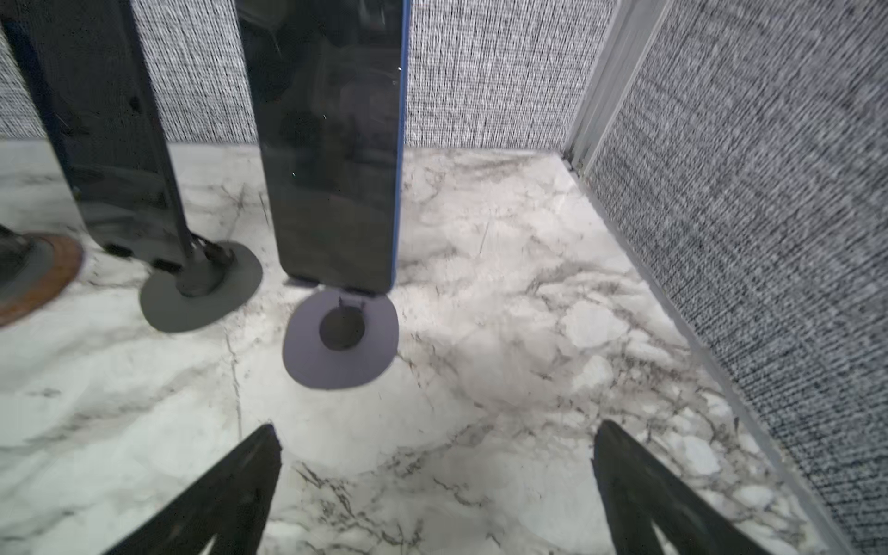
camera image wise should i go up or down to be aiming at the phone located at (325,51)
Up.
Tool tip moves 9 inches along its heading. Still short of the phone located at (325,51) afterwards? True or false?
False.
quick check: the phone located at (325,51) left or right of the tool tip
Left.
